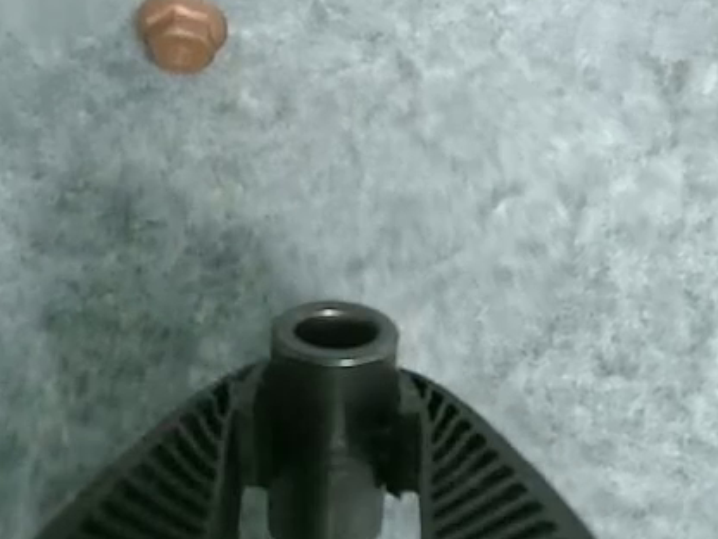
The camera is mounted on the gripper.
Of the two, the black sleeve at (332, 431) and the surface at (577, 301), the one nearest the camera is the black sleeve at (332, 431).
